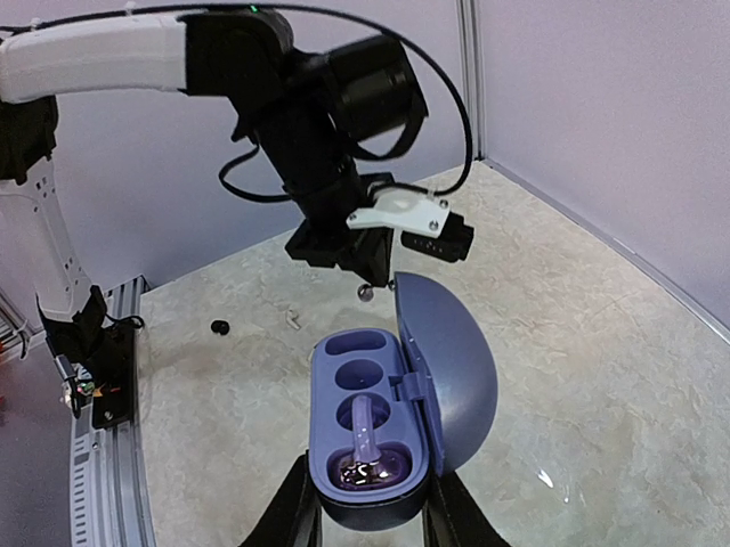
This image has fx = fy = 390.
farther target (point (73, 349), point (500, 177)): Point (500, 177)
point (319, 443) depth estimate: 8.3 cm
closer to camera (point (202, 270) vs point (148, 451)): Point (148, 451)
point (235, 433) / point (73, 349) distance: 24.3 cm
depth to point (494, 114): 69.7 cm
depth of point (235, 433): 39.5 cm
